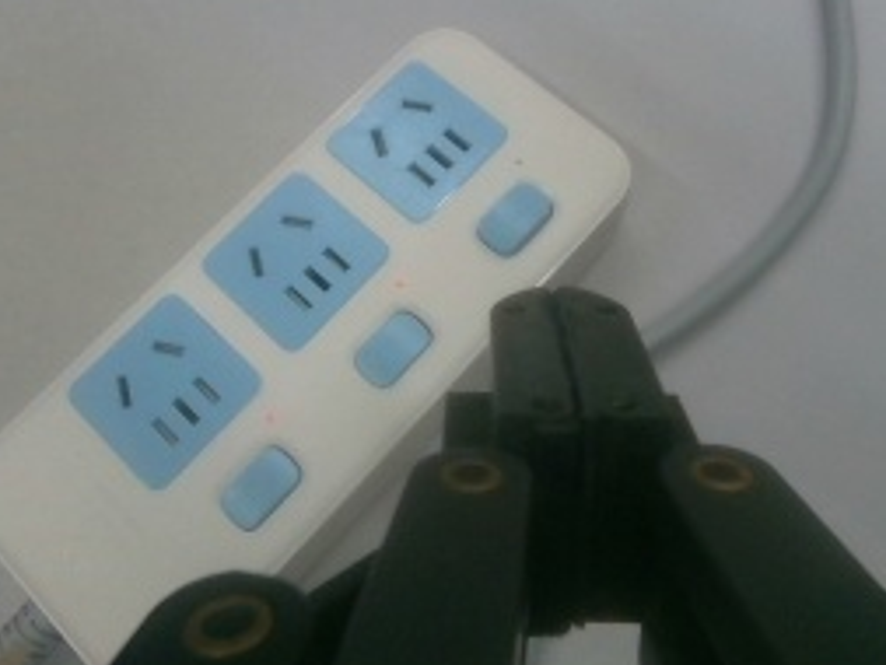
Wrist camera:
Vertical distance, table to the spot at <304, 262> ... 2.9 cm
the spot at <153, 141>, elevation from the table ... 0.0 cm
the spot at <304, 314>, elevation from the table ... 2.9 cm
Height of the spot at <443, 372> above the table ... 2.8 cm
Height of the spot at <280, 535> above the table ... 2.9 cm
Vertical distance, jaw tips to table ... 8.7 cm
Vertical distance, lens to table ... 19.7 cm
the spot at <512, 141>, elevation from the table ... 2.8 cm
